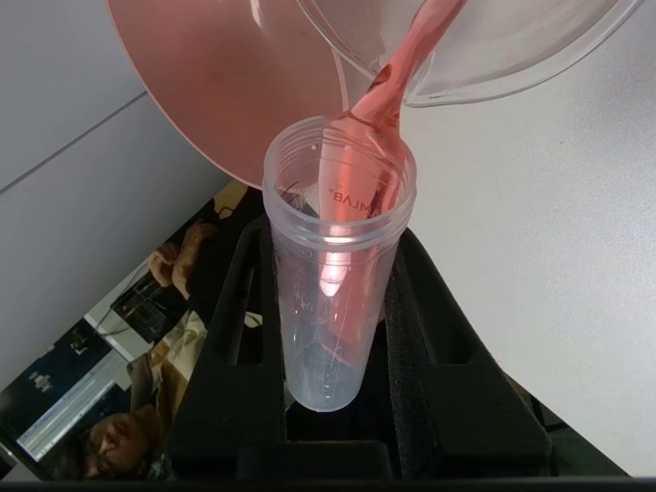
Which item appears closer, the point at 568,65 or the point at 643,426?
the point at 568,65

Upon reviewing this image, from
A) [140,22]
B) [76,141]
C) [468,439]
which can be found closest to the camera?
[468,439]

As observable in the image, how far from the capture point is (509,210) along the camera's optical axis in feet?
0.86

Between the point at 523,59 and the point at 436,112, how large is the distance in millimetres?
55

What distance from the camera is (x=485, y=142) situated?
0.788 ft

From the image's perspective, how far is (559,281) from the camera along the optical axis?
10.92 inches

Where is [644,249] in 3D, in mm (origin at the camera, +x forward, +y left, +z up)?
(229, -155, -2)

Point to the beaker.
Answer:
(494, 62)

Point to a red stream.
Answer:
(398,81)

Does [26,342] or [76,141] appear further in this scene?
[26,342]

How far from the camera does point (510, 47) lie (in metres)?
0.20

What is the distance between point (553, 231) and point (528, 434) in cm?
21.2

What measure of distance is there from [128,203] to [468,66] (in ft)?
1.42

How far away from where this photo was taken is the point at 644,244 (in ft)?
0.74

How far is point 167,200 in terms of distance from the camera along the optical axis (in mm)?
607

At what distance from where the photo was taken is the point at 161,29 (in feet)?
0.77

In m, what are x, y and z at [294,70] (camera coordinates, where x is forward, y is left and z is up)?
(0.261, 0.021, 0.104)

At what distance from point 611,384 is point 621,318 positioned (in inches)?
2.84

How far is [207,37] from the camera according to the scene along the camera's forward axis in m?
0.25
